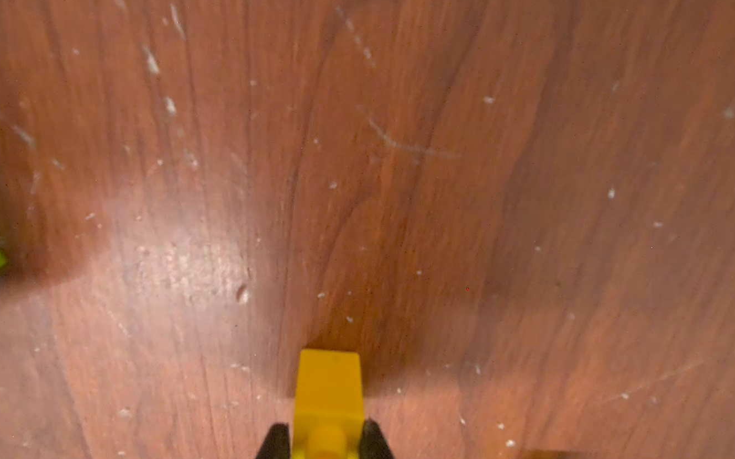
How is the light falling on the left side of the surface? A bright, glossy glare
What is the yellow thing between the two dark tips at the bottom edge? A yellow plastic block
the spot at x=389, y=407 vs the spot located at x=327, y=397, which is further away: The spot at x=389, y=407.
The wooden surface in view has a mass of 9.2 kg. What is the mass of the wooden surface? The wooden surface has a mass of 9.2 kg.
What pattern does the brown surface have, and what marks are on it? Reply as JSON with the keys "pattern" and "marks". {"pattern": "wood grain", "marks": "pale scratches and specks"}
